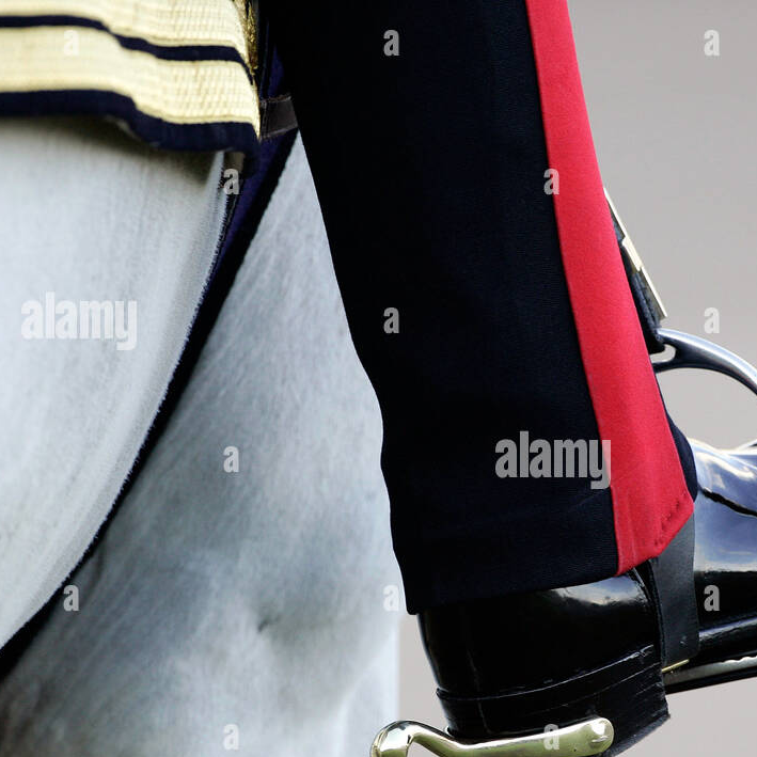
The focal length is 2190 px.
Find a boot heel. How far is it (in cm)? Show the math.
Pixel: (563, 710)
Opposite edges: (455, 738), (663, 691)
Apparent size = √((663 − 455)² + (738 − 691)²) = 213 px
True size ≈ 9.6 cm
Distance = focal length × true size ÷ apparent size = 2190 × 9.6 ÷ 213 = 98.7 cm
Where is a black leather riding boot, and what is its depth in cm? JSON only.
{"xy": [667, 605], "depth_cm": 99.9}
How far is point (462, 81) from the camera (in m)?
0.89
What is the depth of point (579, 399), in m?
0.92
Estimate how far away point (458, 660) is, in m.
0.97
